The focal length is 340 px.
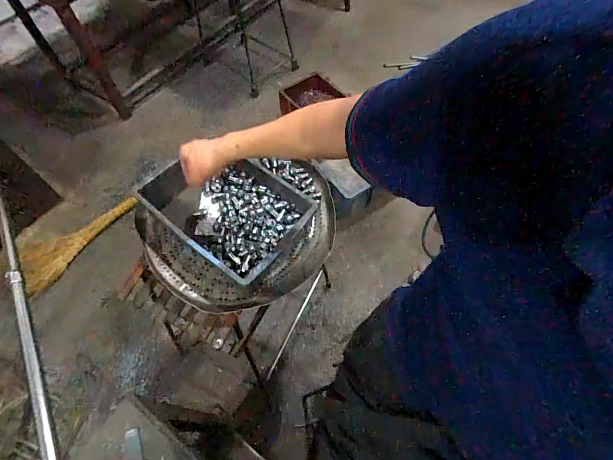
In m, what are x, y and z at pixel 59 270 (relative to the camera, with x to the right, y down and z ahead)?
(-1.014, 0.167, 1.401)

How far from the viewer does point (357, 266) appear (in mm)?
1397

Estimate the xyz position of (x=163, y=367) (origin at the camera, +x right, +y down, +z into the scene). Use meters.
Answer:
(-0.533, 0.515, 1.282)

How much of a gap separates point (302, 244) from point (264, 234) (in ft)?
0.307

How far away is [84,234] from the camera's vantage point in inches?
58.51

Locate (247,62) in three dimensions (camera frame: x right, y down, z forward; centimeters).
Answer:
(-39.0, -110.5, 225.8)

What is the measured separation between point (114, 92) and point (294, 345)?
1678 millimetres

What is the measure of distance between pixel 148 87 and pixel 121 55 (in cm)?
31.5

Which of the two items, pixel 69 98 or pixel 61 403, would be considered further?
pixel 69 98

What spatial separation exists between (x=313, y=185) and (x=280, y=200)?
9.7cm

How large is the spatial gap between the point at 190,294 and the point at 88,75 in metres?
1.985

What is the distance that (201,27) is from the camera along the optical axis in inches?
90.83

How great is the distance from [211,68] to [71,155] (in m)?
0.941

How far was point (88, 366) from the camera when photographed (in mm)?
1297

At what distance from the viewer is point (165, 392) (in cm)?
121.7

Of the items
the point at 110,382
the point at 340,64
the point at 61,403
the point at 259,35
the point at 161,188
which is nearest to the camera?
the point at 161,188

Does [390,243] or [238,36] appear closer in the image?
[390,243]

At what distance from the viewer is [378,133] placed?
33.8 cm

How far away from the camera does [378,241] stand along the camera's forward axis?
1410mm

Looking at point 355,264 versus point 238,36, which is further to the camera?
point 238,36

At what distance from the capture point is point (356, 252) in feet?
4.628

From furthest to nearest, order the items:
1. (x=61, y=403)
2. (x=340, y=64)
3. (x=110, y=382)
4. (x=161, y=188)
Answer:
1. (x=340, y=64)
2. (x=110, y=382)
3. (x=61, y=403)
4. (x=161, y=188)

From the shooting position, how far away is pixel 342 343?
1249 millimetres
